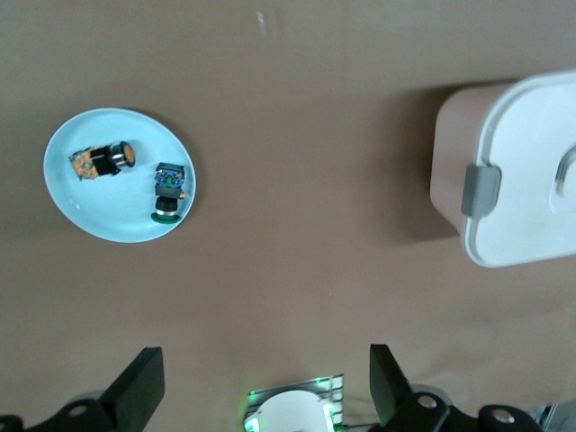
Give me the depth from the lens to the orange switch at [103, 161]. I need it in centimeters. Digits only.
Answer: 43.4
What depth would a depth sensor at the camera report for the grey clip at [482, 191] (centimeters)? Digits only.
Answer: 39.2
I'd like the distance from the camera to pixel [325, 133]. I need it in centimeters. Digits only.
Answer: 49.2
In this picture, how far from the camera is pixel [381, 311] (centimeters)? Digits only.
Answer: 65.6
